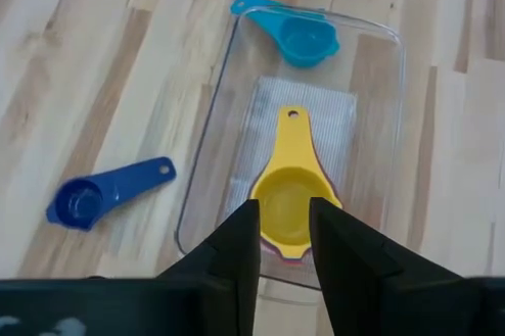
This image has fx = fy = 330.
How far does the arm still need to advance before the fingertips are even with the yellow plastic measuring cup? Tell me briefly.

I'd say 19.5 cm.

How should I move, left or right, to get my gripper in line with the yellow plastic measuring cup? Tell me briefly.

Right, I think.

